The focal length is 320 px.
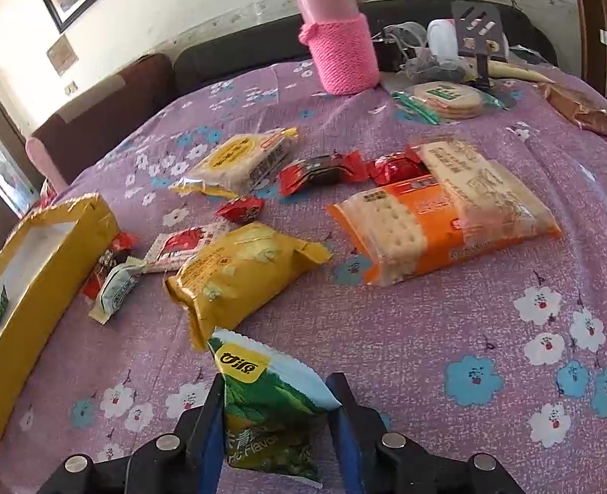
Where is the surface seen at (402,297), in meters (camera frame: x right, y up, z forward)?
(0.049, -0.023, 0.148)

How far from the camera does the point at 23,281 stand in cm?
28.2

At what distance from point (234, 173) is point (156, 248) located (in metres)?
0.085

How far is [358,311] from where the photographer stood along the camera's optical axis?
14.8 centimetres

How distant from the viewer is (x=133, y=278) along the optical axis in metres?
0.201

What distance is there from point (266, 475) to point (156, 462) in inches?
2.47

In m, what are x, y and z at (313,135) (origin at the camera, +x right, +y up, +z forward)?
(0.011, 0.104, 0.282)

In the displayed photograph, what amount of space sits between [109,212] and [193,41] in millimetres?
1798

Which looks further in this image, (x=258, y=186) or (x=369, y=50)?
(x=369, y=50)

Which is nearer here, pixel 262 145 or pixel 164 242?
pixel 164 242

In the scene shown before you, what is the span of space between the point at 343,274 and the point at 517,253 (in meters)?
0.101

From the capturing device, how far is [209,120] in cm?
45.3

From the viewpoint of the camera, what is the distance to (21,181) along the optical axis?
2216 mm

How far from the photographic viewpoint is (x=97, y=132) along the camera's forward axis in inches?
47.98

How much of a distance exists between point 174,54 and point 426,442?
2150 millimetres

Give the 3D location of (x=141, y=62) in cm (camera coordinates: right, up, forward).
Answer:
(-88.0, 111.0, 141.8)

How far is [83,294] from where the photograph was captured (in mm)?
223

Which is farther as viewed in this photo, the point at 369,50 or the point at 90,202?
the point at 369,50

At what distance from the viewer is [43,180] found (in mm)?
2459

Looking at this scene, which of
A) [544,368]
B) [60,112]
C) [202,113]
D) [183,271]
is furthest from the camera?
[60,112]

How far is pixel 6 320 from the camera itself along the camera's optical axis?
23.4 cm

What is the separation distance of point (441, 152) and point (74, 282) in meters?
0.300

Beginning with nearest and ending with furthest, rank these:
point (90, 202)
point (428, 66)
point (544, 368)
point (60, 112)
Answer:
1. point (544, 368)
2. point (90, 202)
3. point (428, 66)
4. point (60, 112)
